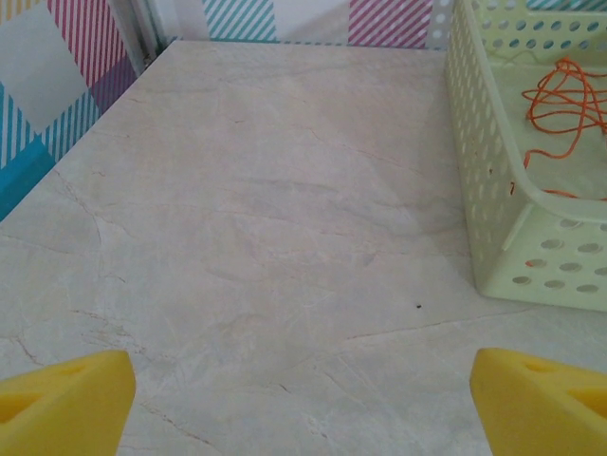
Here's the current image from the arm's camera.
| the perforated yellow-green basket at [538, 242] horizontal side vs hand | right |
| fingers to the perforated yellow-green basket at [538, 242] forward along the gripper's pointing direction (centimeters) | 7.0 |
